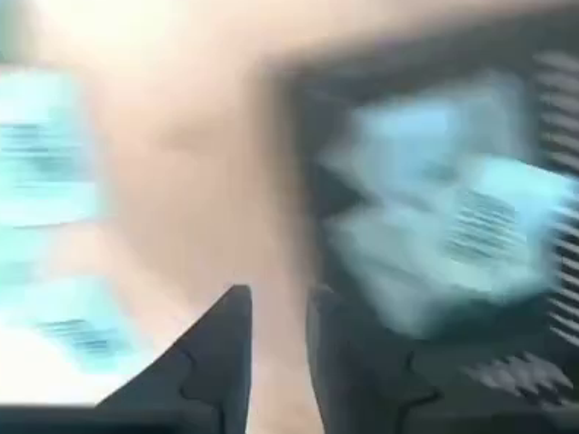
Q1. What's the camera depth reading for the black bin seen at (498, 229)?
a. 10.0 cm b. 20.9 cm
A1. b

Q2. What's the camera depth reading for the surface at (3, 396)?
a. 36.1 cm b. 58.1 cm c. 22.5 cm
A2. c

Q3. What's the camera depth reading for the surface at (484, 50)?
a. 18.9 cm b. 40.3 cm
A3. a

Q4. What's the camera depth reading for the surface at (180, 254)?
a. 3.2 cm b. 20.7 cm c. 6.0 cm d. 11.1 cm
A4. b

Q5. What's the camera depth reading for the surface at (388, 182)?
a. 20.1 cm b. 38.9 cm
A5. a

Q6. What's the camera depth reading for the surface at (158, 40)?
a. 6.5 cm b. 12.9 cm c. 9.2 cm d. 18.2 cm
A6. d

Q7. Where along the depth axis is the surface at (547, 360), counting from the camera?
a. 11.7 cm b. 21.7 cm
A7. b

Q8. What is the distance between the camera and the surface at (86, 181)?
a. 62.0 cm b. 19.6 cm c. 34.9 cm
A8. b

